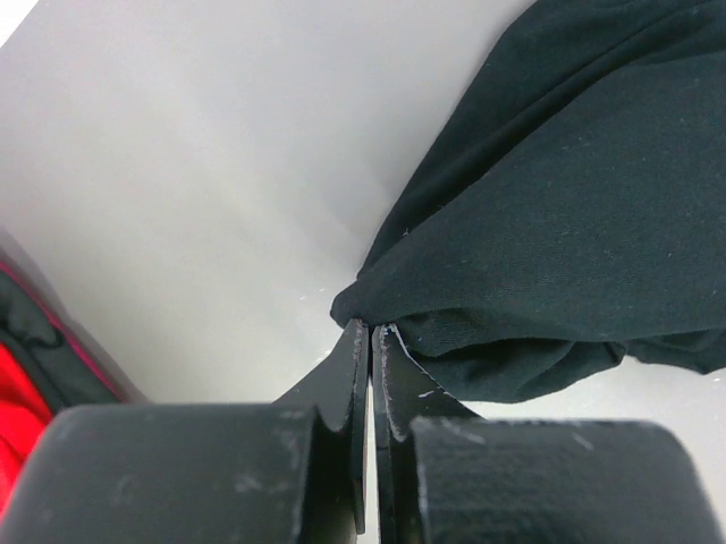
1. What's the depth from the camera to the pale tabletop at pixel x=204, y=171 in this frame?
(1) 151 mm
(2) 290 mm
(2) 290 mm
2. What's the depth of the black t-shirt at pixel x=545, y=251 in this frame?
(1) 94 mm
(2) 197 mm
(2) 197 mm
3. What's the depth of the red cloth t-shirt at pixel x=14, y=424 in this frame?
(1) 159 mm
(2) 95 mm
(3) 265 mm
(3) 265 mm
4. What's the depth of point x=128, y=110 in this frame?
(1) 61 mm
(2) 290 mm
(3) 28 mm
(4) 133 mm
(2) 290 mm
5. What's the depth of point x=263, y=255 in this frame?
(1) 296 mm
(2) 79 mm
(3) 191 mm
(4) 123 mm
(1) 296 mm
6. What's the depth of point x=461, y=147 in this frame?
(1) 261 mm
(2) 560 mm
(1) 261 mm
